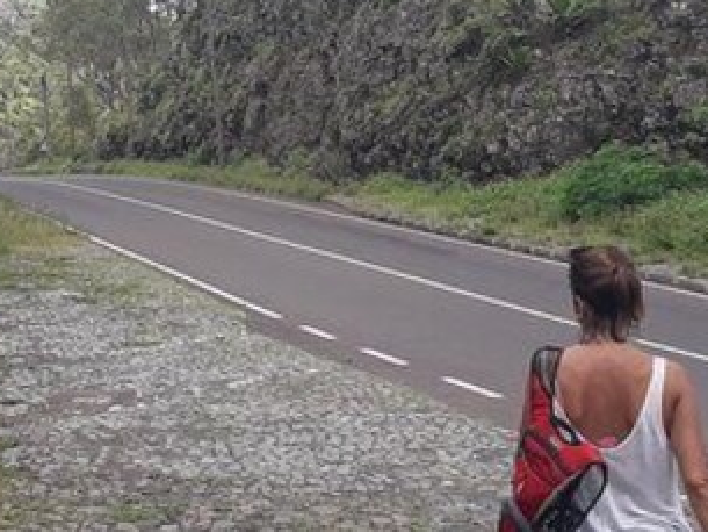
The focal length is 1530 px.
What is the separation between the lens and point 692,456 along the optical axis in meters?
4.02

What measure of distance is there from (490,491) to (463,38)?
2366 centimetres

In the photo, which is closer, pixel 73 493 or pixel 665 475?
pixel 665 475

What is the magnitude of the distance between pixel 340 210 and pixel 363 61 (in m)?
6.55

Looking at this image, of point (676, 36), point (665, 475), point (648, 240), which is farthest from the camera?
point (676, 36)

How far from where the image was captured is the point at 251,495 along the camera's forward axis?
30.3 ft

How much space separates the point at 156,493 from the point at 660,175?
17503 mm

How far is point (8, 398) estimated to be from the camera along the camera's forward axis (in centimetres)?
1211

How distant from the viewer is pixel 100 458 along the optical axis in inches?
400

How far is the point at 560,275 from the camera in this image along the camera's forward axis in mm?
21527

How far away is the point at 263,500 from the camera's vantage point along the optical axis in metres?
9.13

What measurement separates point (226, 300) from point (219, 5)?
31210 mm

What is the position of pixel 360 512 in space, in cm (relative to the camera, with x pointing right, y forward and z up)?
(2, 892, -139)

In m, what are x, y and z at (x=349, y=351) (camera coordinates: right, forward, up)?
(-0.06, 15.23, -0.83)

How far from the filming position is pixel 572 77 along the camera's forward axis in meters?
29.2

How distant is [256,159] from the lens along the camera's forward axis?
4168cm

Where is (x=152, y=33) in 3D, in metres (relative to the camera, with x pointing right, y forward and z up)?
(-7.65, 57.25, 8.81)

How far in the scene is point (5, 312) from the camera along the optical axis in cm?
1716

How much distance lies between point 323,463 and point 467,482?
100 centimetres

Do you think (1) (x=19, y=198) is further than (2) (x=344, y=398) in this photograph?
Yes

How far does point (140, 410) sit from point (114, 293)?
7194 mm

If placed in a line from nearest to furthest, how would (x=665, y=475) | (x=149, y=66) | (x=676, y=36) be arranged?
1. (x=665, y=475)
2. (x=676, y=36)
3. (x=149, y=66)

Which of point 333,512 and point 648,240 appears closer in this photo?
point 333,512
